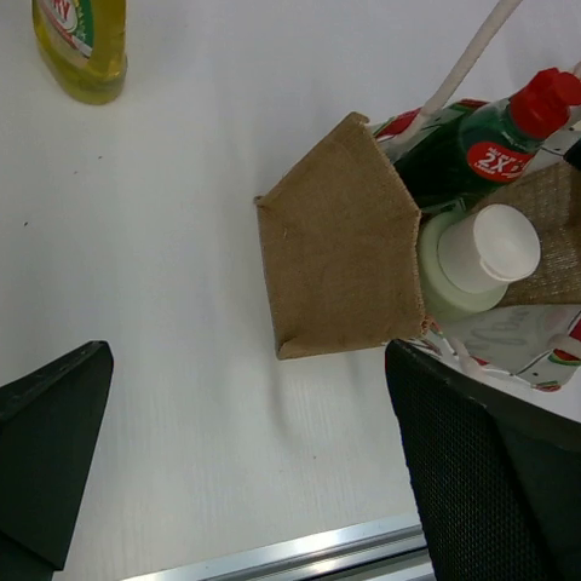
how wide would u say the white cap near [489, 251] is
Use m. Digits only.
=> 0.059
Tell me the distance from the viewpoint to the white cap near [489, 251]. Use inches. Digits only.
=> 10.7
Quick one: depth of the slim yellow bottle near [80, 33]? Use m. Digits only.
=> 0.310
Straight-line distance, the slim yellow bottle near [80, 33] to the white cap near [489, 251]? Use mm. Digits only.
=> 293
